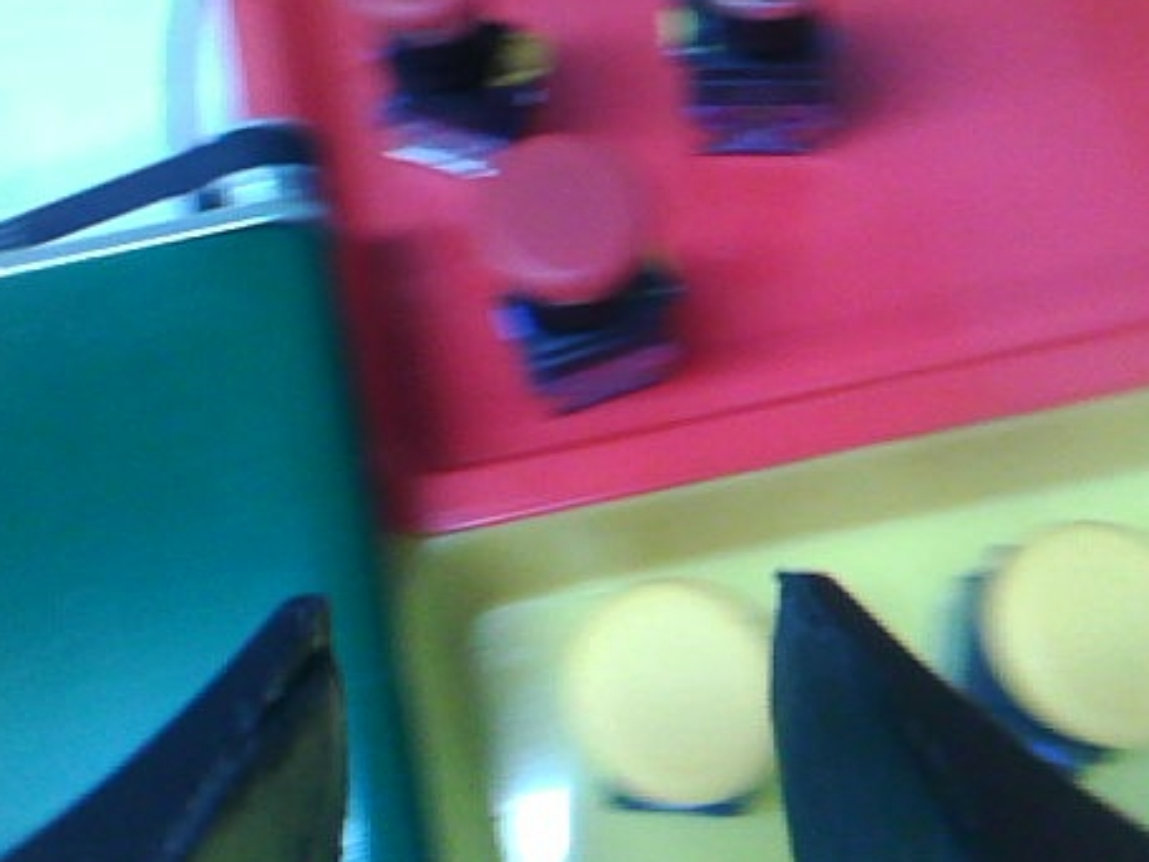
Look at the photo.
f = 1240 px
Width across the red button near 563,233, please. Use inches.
1.3 inches
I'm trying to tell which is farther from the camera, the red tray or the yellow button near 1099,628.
the red tray
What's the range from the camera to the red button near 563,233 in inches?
9.8 inches
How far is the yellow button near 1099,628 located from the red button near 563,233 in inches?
4.7 inches
